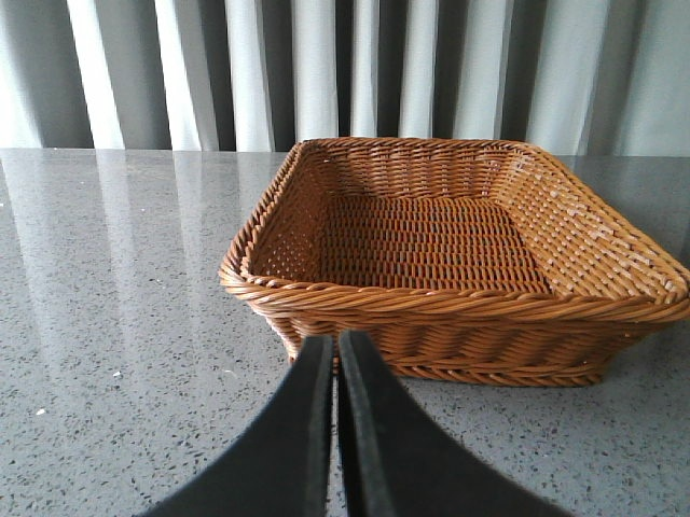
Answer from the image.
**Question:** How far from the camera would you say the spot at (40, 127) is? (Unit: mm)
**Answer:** 768 mm

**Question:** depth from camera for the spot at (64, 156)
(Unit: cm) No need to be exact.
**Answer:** 73 cm

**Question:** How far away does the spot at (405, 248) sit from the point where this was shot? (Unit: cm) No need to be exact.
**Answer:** 43 cm

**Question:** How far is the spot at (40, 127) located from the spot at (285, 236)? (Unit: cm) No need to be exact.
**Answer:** 58 cm

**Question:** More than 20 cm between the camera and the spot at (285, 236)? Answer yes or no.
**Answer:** Yes

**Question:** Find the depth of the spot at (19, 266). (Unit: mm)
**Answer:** 430 mm

